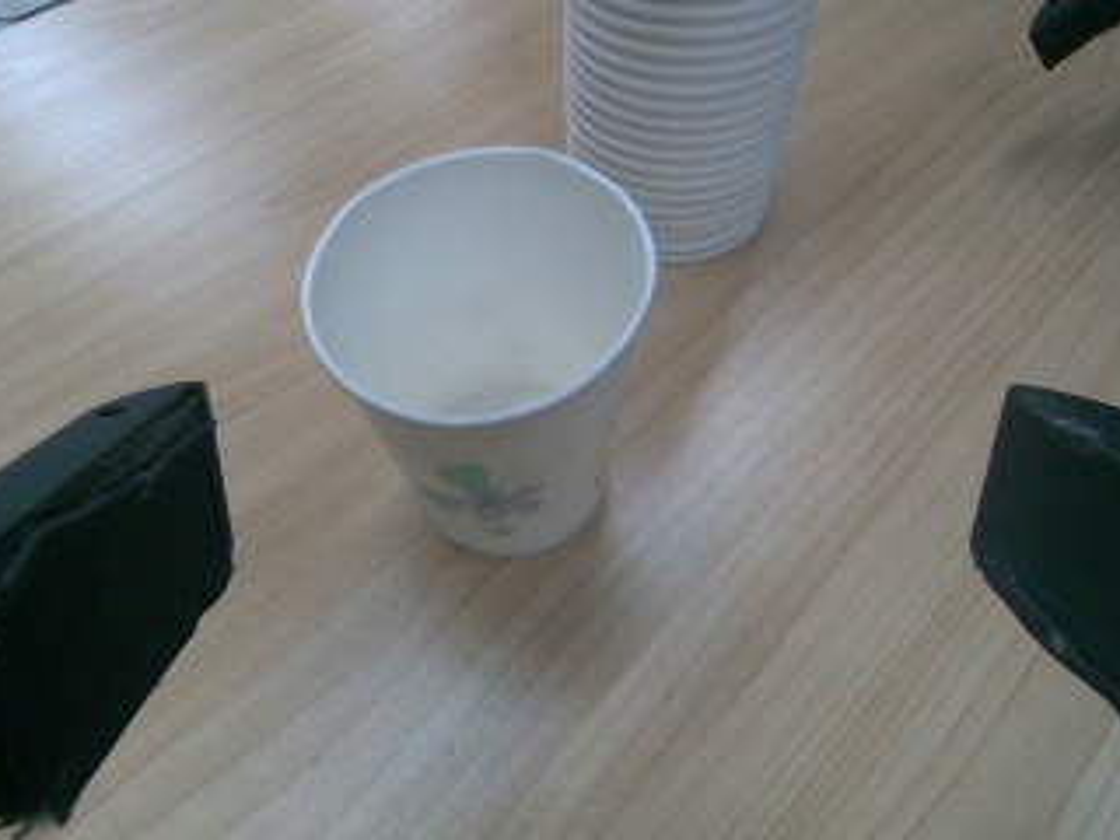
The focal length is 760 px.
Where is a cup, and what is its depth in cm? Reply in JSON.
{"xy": [477, 288], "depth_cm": 19.8}
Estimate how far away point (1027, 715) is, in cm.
17.4
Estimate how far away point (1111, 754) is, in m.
0.169
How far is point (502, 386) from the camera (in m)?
0.231
